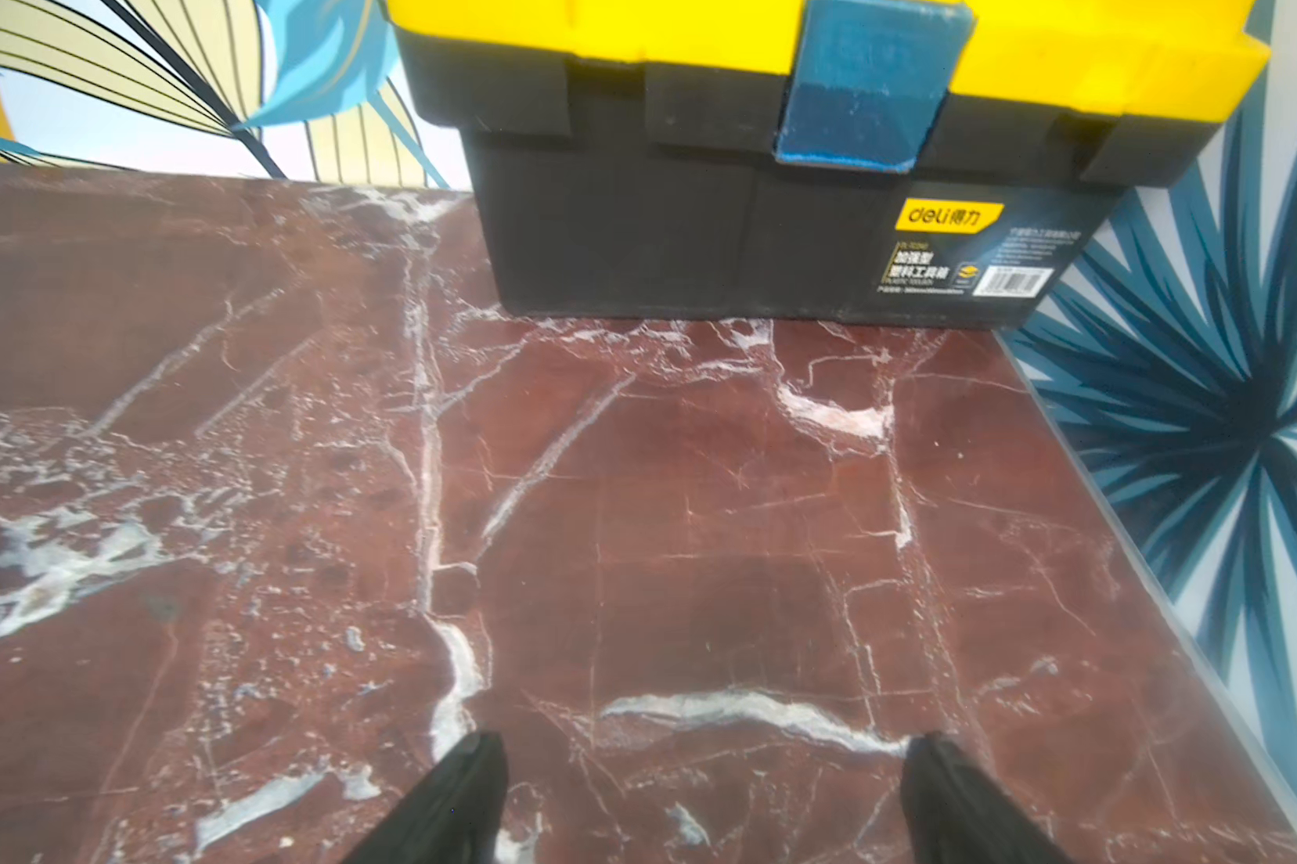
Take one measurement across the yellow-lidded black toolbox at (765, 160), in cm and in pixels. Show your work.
True size ≈ 33.3 cm
Endpoints: (467, 160), (1190, 160)
Size in the image = 1190 − 467 = 723 px
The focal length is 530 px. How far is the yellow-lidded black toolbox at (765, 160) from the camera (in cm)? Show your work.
Depth = focal length × true size / size in the image = 530 × 33.3 / 723 = 24.4 cm
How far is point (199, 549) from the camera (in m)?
0.206
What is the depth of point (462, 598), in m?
0.208
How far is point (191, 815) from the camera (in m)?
0.160
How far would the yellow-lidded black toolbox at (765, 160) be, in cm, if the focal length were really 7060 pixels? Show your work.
Depth = focal length × true size / size in the image = 7060 × 33.3 / 723 = 325.2 cm
